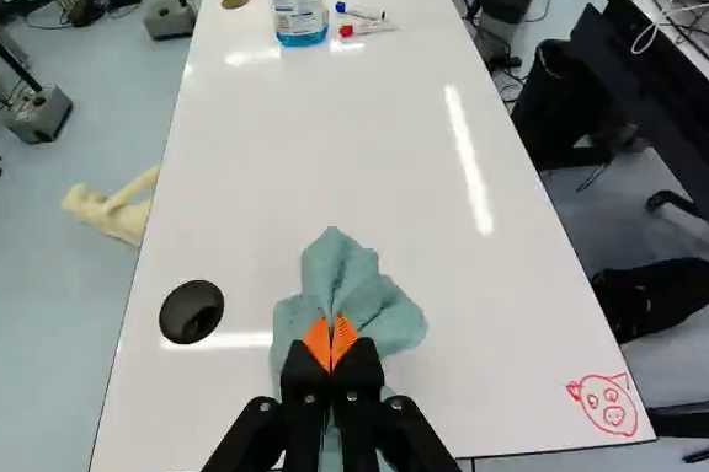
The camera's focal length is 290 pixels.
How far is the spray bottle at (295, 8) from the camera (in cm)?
55.7
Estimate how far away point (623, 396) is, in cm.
29.5
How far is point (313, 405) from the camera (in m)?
0.12
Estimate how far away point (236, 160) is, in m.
0.48
